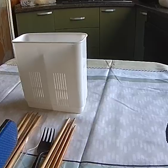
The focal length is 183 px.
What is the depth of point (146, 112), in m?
0.373
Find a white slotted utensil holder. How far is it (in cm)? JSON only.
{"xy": [53, 70], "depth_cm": 33.8}
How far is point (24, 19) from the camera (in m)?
1.734
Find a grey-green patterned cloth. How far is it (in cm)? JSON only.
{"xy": [135, 113], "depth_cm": 37.4}
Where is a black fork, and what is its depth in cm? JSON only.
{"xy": [39, 155], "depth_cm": 27.7}
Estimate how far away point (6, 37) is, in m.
1.527
